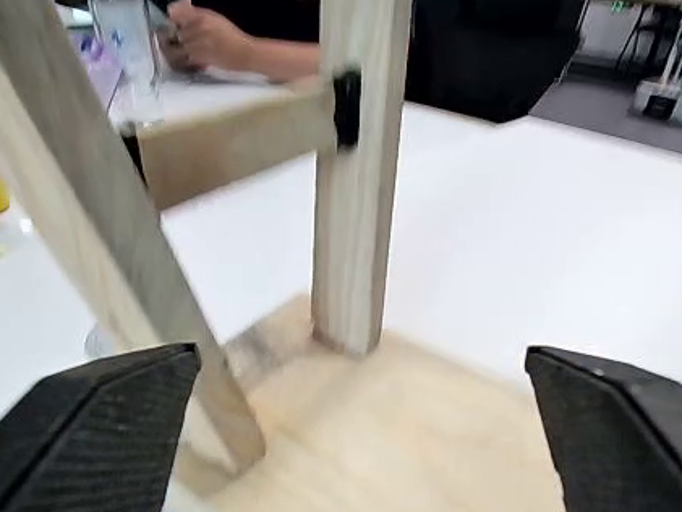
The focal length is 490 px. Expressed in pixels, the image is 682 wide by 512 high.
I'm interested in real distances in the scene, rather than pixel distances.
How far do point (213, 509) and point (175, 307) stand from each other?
3.11 inches

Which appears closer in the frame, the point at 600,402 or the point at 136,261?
the point at 600,402

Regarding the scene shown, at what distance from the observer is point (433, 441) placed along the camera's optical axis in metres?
0.20

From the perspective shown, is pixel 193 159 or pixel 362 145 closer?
pixel 193 159

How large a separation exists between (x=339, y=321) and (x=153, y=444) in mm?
176

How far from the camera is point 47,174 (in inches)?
4.96

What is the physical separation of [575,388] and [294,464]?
5.59 inches

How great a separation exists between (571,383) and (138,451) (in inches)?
2.71

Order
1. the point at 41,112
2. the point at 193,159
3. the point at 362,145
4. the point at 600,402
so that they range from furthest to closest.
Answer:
the point at 362,145, the point at 193,159, the point at 41,112, the point at 600,402

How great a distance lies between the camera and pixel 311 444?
197mm

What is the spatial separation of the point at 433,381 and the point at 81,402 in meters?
0.19

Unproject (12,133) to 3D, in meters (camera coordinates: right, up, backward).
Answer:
(-0.077, 0.028, -0.124)

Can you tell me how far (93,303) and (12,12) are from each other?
79mm

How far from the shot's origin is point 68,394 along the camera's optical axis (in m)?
0.07

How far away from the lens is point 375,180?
0.22 m

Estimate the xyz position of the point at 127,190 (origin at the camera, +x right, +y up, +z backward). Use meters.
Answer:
(-0.057, 0.017, -0.137)

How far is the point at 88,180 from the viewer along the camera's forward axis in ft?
0.42

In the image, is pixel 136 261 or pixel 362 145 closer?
pixel 136 261

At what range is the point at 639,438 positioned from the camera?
58 mm

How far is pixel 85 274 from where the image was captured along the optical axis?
0.15 metres

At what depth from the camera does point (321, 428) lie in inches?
8.05

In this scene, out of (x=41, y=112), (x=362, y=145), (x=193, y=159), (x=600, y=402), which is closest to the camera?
(x=600, y=402)

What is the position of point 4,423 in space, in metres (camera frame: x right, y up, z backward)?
(-0.042, -0.021, -0.060)
